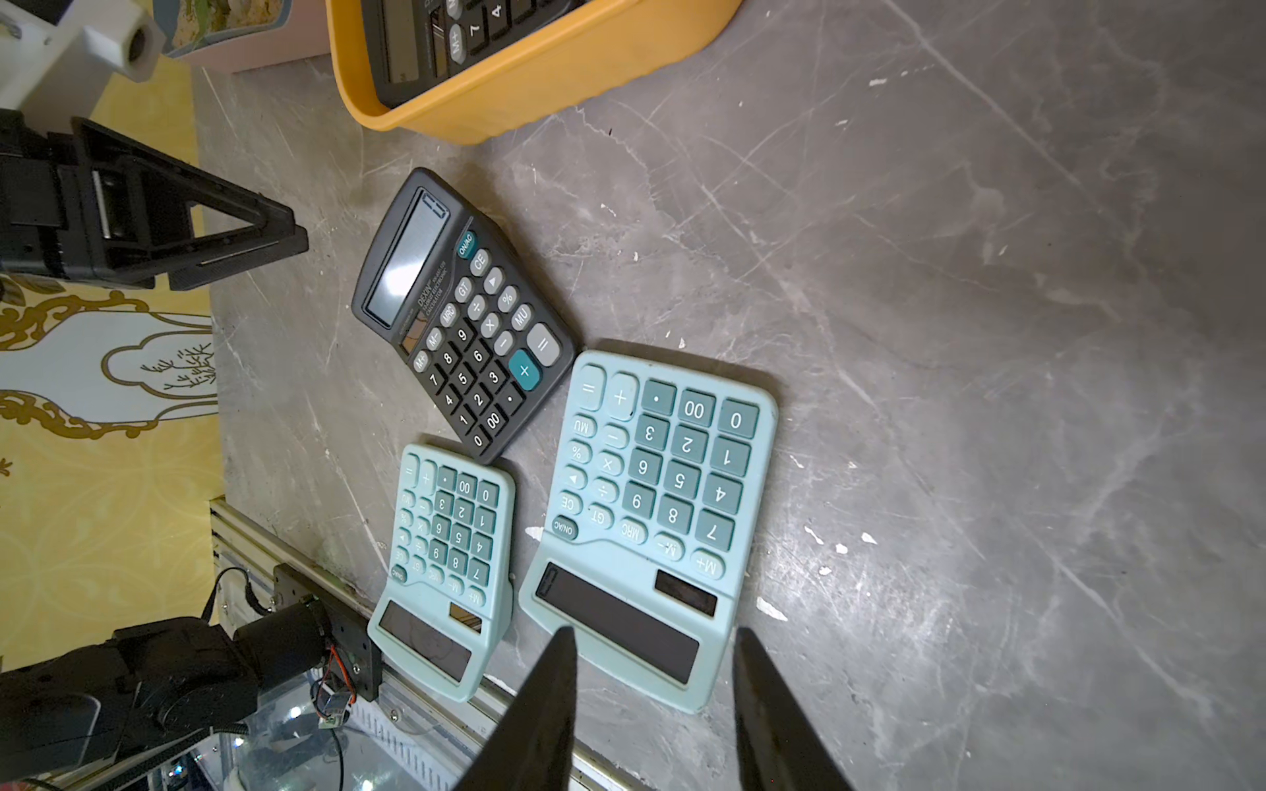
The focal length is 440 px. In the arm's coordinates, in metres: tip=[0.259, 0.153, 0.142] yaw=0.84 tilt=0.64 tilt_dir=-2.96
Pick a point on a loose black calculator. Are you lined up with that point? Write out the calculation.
Loose black calculator: pixel (465, 322)
Going straight down, the gripper lands at: (795, 486)
Error right in the image: about -0.205 m
Error up in the image: about 0.078 m
Image right, in the arm's axes = (cos(yaw), sin(yaw)) = (cos(0.84), sin(0.84)) = (0.667, 0.745)
Image up, in the arm's axes = (-sin(yaw), cos(yaw)) = (-0.745, 0.667)
Move = error right * image right + error up * image up = -0.205 * (0.667, 0.745) + 0.078 * (-0.745, 0.667) = (-0.195, -0.101) m
Goal = tip + move = (0.259, 0.153) + (-0.195, -0.101) = (0.064, 0.052) m
Length of the move = sqrt((-0.195)^2 + (-0.101)^2) = 0.220 m
Lined up (within 0.02 m)? 0.220 >= 0.02, so no
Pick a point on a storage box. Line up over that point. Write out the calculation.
Storage box: pixel (548, 74)
Going straight down, the gripper lands at: (795, 486)
Error right in the image: about -0.108 m
Error up in the image: about 0.182 m
Image right, in the arm's axes = (cos(yaw), sin(yaw)) = (cos(0.84), sin(0.84)) = (0.667, 0.745)
Image up, in the arm's axes = (-sin(yaw), cos(yaw)) = (-0.745, 0.667)
Move = error right * image right + error up * image up = -0.108 * (0.667, 0.745) + 0.182 * (-0.745, 0.667) = (-0.208, 0.041) m
Goal = tip + move = (0.259, 0.153) + (-0.208, 0.041) = (0.051, 0.194) m
Length of the move = sqrt((-0.208)^2 + 0.041^2) = 0.212 m
Lined up before the move (within 0.02 m)? 0.212 >= 0.02, so no
